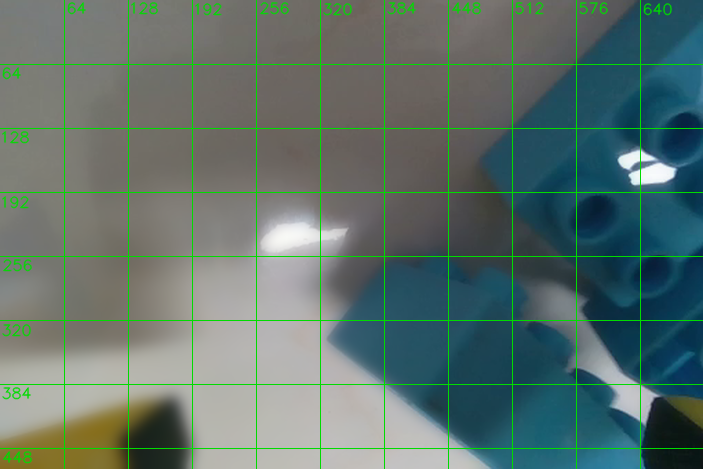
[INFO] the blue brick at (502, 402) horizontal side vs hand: right
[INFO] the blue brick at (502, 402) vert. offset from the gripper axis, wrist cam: 1.2 cm up
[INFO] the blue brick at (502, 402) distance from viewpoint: 8.2 cm
